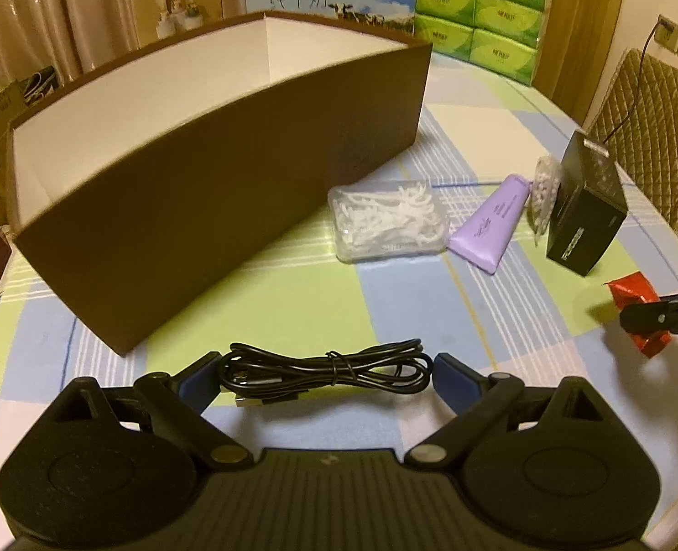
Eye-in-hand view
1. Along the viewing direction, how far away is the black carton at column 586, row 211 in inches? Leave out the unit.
7.8
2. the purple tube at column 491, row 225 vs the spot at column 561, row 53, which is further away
spot at column 561, row 53
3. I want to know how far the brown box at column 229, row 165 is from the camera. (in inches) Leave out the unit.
6.7
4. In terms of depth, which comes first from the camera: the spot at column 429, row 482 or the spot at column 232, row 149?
spot at column 429, row 482
